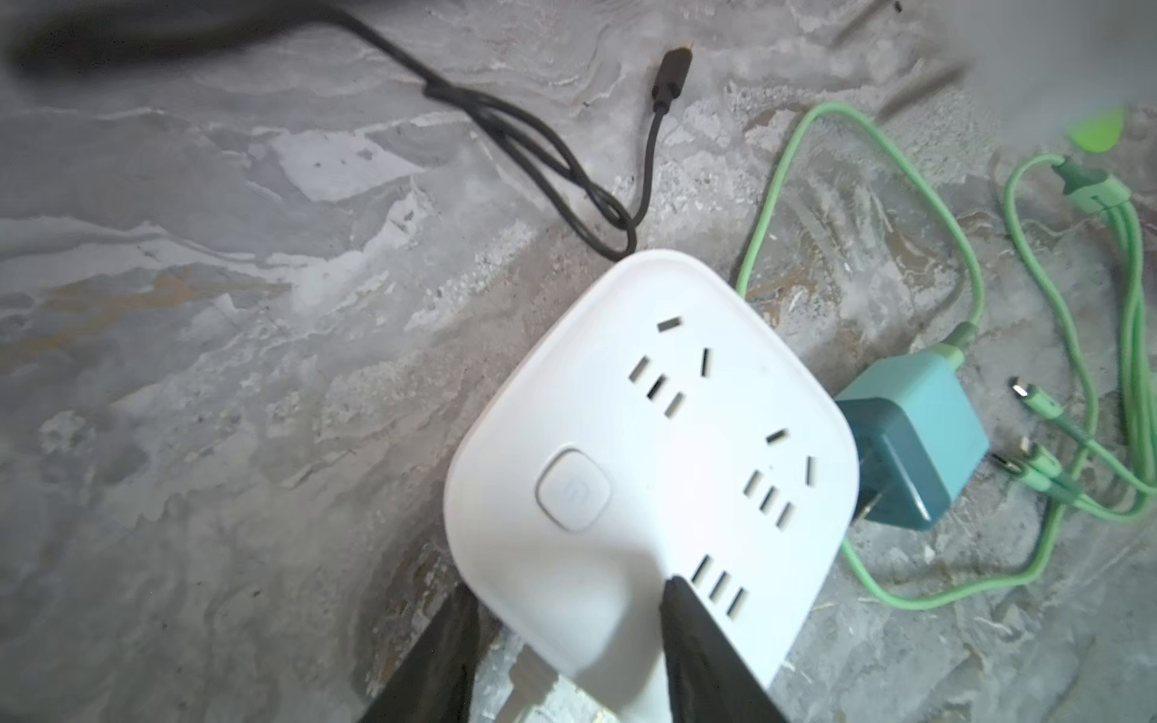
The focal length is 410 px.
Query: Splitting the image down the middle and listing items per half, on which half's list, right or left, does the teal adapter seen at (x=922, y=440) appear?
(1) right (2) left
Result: 1
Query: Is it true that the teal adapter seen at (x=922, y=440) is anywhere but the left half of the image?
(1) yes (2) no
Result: 1
